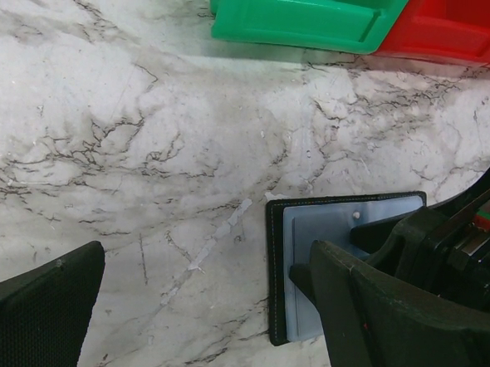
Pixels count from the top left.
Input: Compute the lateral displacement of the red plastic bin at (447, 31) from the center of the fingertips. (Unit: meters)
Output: right by 0.17 meters
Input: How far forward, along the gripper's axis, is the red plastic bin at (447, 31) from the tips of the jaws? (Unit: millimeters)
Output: 174 millimeters
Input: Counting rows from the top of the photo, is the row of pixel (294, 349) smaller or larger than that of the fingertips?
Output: larger
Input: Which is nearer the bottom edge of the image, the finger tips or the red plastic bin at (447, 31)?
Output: the finger tips
